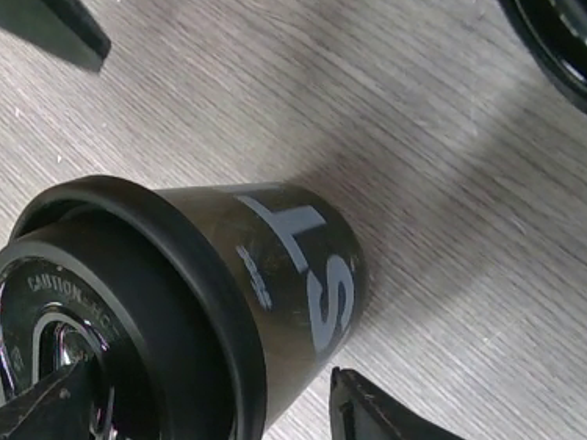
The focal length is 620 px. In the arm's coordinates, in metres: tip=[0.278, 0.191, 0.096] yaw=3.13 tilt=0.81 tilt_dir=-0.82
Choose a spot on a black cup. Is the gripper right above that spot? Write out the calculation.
Black cup: pixel (204, 301)
Going straight down, the gripper lands at: (210, 381)
Offset right in the picture ≈ 0.009 m
Offset up in the picture ≈ 0.025 m
Picture right, in the arm's axes = (cos(yaw), sin(yaw)) = (cos(3.13), sin(3.13)) = (-1.000, 0.012)
Picture up, in the arm's axes = (-sin(yaw), cos(yaw)) = (-0.012, -1.000)
Move = offset right × picture right + offset up × picture up = 0.009 × (-1.000, 0.012) + 0.025 × (-0.012, -1.000) = (-0.009, -0.025) m
New position = tip + move = (0.278, 0.191) + (-0.009, -0.025) = (0.269, 0.166) m
Distance to move = √((-0.009)² + (-0.025)²) = 0.027 m
Lined up (within 0.02 m)? 0.027 ≥ 0.02, so no
